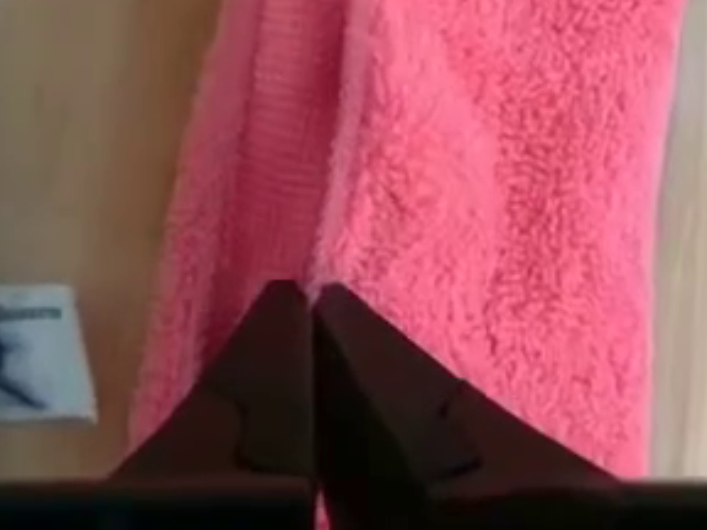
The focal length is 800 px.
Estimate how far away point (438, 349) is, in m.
0.127
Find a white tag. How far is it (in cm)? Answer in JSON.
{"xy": [30, 354], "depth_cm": 12.0}
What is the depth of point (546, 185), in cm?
14.5
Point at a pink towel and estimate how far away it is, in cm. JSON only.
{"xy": [423, 163], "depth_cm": 12.9}
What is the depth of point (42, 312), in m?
0.122
